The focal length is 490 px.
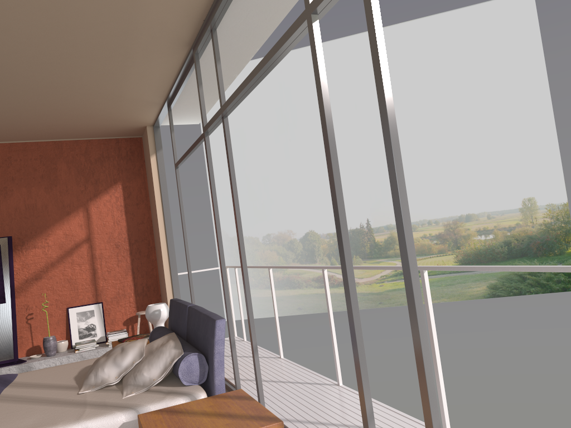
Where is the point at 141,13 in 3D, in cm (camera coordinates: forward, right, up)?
(368, -107, 149)

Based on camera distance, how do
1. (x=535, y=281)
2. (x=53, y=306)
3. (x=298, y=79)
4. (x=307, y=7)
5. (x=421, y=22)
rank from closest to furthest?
(x=307, y=7) → (x=53, y=306) → (x=535, y=281) → (x=421, y=22) → (x=298, y=79)

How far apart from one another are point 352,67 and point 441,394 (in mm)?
21738

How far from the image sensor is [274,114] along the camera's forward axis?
2417cm

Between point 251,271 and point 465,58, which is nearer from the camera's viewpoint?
point 465,58

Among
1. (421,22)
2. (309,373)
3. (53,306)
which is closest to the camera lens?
(309,373)

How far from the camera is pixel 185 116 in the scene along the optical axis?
6644mm

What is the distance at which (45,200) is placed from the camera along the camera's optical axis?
679cm

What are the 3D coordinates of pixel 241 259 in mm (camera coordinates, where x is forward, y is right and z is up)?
(3837, -340, -357)

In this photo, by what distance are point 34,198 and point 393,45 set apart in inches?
761

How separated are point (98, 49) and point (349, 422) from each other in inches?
140

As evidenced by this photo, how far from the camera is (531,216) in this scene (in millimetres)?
20767

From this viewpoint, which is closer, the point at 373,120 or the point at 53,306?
the point at 53,306

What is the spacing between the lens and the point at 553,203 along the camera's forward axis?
20.5 metres

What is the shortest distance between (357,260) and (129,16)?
65.8 ft

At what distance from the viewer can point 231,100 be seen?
3.53 metres

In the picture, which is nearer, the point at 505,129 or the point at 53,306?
the point at 53,306

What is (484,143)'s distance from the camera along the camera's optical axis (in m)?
21.3

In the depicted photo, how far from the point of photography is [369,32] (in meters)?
1.94

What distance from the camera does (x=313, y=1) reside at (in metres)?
2.26

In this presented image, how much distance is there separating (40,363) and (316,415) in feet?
13.5

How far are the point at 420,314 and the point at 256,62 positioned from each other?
78.8 ft

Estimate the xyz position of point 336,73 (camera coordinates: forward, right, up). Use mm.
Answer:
(23275, 2402, 6601)
